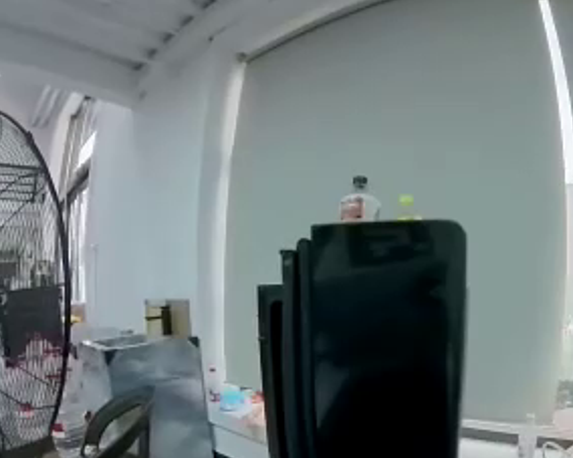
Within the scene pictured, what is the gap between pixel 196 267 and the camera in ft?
5.828

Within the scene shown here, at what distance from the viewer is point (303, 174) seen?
1639 mm

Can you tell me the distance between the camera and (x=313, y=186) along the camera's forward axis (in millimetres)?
1582

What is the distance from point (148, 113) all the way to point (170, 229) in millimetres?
1152

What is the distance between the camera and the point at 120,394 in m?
1.312

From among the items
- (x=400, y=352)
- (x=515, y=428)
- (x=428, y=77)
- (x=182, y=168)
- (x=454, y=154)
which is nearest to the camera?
(x=400, y=352)

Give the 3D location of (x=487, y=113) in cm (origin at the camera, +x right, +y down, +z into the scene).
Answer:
(74.3, -50.9, 106.9)

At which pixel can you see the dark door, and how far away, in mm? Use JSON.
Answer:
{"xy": [382, 410], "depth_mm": 73}

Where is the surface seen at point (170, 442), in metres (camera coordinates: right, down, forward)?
(-0.696, 1.061, 1.403)

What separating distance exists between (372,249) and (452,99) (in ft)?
4.525

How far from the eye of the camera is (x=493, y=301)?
3.022 feet

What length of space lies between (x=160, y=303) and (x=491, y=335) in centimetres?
184.2

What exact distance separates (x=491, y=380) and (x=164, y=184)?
2199 millimetres

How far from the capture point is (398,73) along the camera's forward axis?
1373 mm

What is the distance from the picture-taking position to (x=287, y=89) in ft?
6.036

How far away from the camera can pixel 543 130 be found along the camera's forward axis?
2.982 feet

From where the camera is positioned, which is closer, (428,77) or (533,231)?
(533,231)

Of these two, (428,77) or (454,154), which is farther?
(428,77)
